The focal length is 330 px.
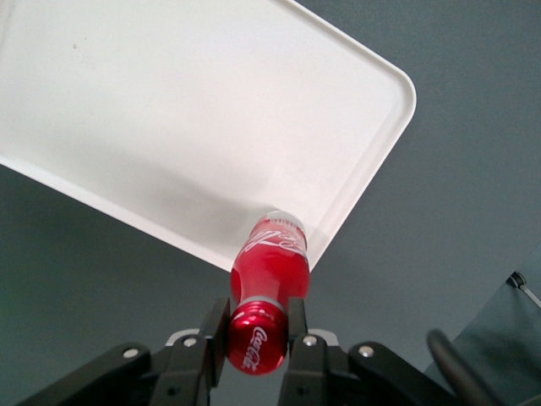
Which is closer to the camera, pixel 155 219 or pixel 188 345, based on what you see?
pixel 188 345

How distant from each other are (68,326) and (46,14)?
0.292 meters

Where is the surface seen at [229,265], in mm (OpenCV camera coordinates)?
(-44, 61, 320)

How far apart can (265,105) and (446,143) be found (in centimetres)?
16.4

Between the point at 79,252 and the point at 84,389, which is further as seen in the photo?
the point at 79,252

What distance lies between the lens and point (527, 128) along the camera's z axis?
28.7cm

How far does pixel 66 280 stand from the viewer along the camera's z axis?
321 millimetres

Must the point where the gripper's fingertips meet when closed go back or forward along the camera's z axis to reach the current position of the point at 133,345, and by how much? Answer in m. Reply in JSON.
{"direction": "back", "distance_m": 0.045}

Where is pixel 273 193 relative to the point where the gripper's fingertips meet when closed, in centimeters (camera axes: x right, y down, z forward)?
(0.9, -6.3, 14.3)

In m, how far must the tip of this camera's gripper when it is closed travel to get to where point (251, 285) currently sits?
0.018

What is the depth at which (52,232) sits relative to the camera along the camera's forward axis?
1.002ft

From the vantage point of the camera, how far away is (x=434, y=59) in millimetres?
266

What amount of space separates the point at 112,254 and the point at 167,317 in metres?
0.086

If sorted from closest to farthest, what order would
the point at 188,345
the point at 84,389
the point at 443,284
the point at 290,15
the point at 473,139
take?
the point at 84,389 < the point at 188,345 < the point at 290,15 < the point at 473,139 < the point at 443,284

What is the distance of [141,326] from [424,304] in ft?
0.975

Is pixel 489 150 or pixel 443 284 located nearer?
pixel 489 150

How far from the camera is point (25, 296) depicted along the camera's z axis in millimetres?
325

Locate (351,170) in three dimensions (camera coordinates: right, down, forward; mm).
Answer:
(69, -30, 293)

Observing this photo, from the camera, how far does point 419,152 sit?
290 millimetres

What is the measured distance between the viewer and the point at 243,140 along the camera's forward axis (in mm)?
284

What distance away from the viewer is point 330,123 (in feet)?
0.919

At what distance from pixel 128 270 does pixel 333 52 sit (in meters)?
0.275

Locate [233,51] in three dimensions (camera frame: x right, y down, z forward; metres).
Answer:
(-0.033, -0.123, 0.261)

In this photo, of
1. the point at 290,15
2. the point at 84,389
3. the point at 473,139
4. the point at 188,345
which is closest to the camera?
the point at 84,389

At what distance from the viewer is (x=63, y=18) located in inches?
9.98

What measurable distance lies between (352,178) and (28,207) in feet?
0.979

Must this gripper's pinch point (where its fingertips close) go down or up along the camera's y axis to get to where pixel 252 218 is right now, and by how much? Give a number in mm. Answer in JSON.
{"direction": "up", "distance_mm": 39}
